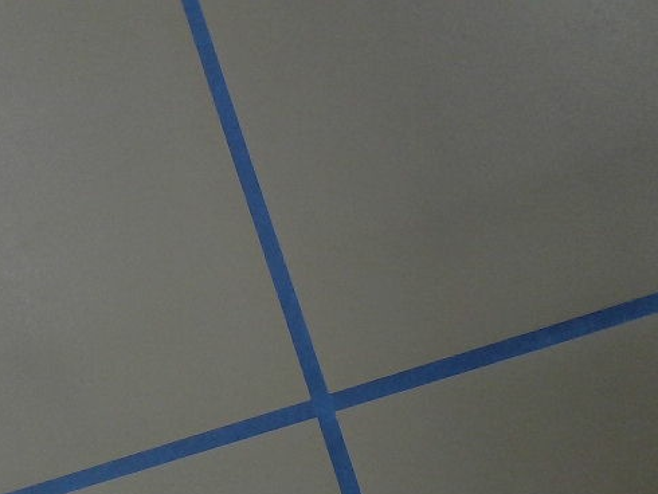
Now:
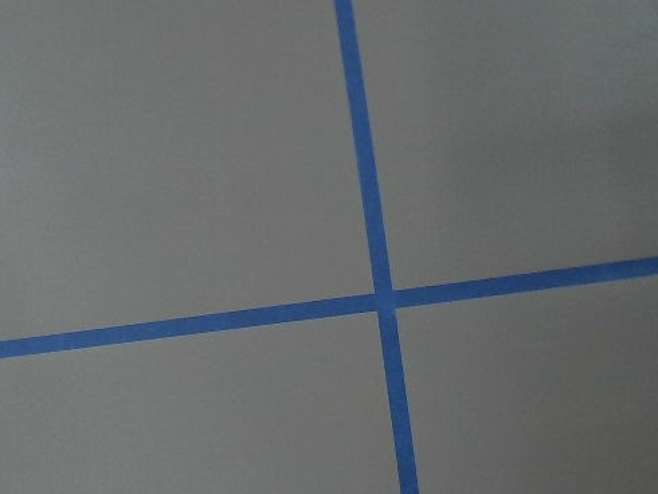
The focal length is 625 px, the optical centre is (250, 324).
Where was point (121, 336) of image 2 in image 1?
[73, 484]
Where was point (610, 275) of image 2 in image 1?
[546, 341]
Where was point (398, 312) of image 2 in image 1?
[337, 415]
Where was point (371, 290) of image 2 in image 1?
[307, 397]
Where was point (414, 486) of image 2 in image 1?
out of view
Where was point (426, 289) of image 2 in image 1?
[361, 387]
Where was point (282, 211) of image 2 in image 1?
[207, 334]
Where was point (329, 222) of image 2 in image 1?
[254, 336]
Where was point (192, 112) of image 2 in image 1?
[107, 255]
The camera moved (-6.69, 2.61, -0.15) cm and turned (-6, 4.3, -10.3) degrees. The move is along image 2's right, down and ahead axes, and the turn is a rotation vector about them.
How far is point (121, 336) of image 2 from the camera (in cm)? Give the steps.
Same point in image 1: (73, 484)
Lens distortion: small
Corrected for the turn = (73, 484) rotated by (6, -4.3, 10.3) degrees = (5, 381)
Parallax in x = 5 - 121 = -116 px
Pixels from centre = 5 - 250 = -245 px
Depth = (focal length × move right - pixels from centre × move ahead) / parallax = (625 × (-6.69) - (-245) × (-0.15)) / (-116) = (-4181.25 - 36.75) / (-116) = -4218 / (-116) = 36.4 cm
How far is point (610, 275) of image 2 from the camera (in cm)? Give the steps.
Same point in image 1: (546, 341)
Lens distortion: small
Corrected for the turn = (546, 341) rotated by (6, -4.3, 10.3) degrees = (489, 323)
Parallax in x = 489 - 610 = -121 px
Pixels from centre = 489 - 250 = 239 px
Depth = (focal length × move right - pixels from centre × move ahead) / parallax = (625 × (-6.69) - 239 × (-0.15)) / (-121) = (-4181.25 - (-35.85)) / (-121) = -4145.4 / (-121) = 34.3 cm
